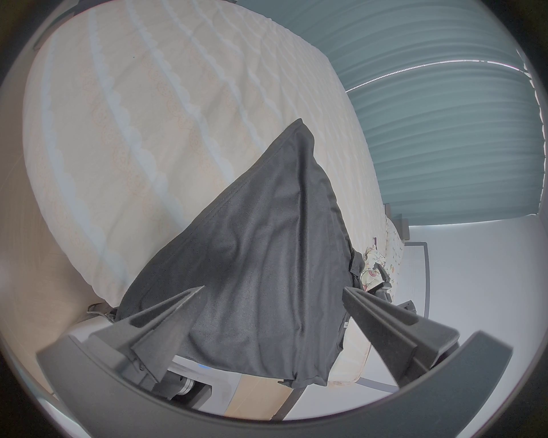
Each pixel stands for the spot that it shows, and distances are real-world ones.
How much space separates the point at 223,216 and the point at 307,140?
0.22 metres

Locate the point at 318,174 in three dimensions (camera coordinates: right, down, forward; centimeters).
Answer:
(9.4, -9.2, 29.4)

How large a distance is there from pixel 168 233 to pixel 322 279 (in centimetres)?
29.1

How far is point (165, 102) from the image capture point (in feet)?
0.37

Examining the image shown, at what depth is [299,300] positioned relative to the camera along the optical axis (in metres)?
0.23

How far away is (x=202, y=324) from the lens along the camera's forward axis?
0.13 meters

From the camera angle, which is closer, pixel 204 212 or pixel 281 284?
pixel 204 212

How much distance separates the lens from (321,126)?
1.188 feet

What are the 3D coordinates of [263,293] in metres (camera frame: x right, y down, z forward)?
(-0.013, 0.100, 0.185)

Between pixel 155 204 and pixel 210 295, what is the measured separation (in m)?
0.10

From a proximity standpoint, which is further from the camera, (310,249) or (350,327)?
(350,327)

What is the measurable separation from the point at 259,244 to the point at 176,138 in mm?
154

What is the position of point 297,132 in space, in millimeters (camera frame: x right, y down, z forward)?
(47, -164, 256)

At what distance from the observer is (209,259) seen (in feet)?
0.46

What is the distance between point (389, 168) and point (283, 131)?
162.9 centimetres

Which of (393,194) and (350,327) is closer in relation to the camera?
(350,327)

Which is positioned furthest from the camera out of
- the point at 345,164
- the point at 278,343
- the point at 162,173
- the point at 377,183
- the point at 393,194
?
the point at 393,194

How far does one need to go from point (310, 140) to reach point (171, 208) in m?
0.27

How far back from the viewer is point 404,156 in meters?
1.09

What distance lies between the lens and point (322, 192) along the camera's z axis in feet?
0.99

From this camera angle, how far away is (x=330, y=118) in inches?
17.02

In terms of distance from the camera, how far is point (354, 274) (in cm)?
43.3

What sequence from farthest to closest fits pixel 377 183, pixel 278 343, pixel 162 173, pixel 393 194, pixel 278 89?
pixel 393 194 → pixel 377 183 → pixel 278 89 → pixel 278 343 → pixel 162 173
